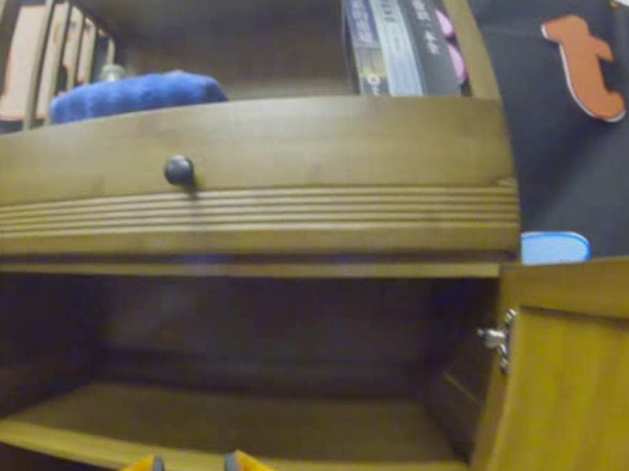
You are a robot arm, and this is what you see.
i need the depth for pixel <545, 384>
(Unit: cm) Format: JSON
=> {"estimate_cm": 24.8}
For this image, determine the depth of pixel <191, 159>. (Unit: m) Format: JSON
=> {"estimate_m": 0.346}
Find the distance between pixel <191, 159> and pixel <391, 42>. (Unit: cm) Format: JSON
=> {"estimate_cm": 32.0}
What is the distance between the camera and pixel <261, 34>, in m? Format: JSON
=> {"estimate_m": 0.781}
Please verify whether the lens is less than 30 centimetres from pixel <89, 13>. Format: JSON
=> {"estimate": false}
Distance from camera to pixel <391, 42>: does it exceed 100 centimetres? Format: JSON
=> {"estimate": false}
